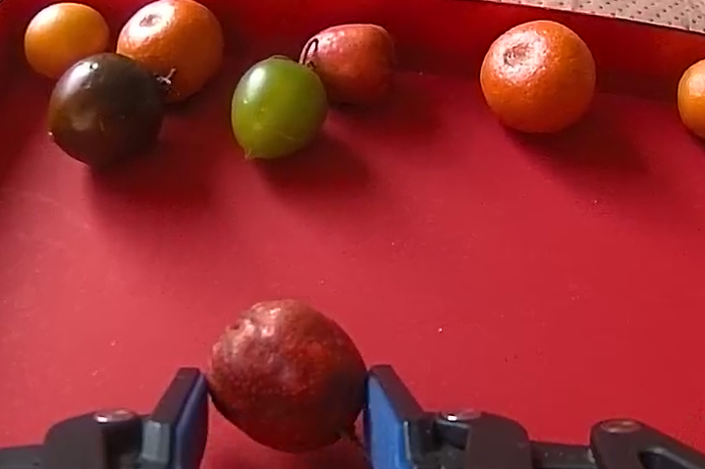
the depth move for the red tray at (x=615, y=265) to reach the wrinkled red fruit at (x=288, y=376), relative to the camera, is closer
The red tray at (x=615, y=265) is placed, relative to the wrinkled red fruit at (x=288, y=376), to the right in this shot.
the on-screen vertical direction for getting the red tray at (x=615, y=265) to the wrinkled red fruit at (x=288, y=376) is down
